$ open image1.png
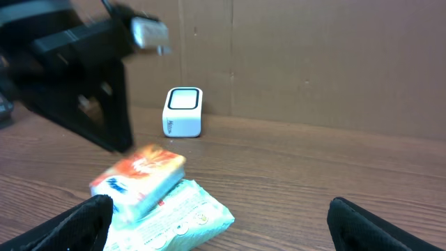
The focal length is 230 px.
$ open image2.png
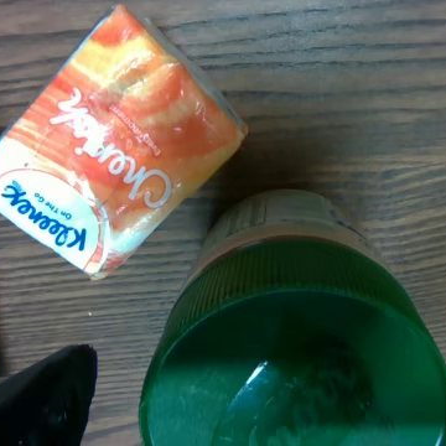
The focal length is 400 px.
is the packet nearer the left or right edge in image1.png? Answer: left
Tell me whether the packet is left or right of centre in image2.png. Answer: left
